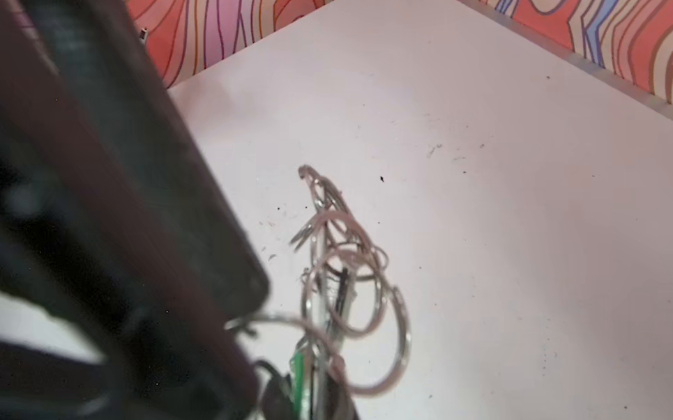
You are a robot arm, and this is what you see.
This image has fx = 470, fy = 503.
I'm trying to tell which is farther from the camera, the point at (630, 89) or the green key tag at (298, 384).
Answer:
The point at (630, 89).
Which of the two, the point at (621, 373) or the point at (616, 70), is further from the camera?
Answer:
The point at (616, 70).
I'm checking: the point at (449, 125) further than 30 cm from the camera?
Answer:
Yes.
Which of these is closer to the viewer: the point at (536, 151) or the point at (591, 408)?
Answer:
The point at (591, 408).
What distance separates the point at (346, 83) from the camera?
Answer:
About 58.9 cm.
Say how far the green key tag at (298, 384) is from the point at (346, 83).
Answer:
About 53.1 cm.
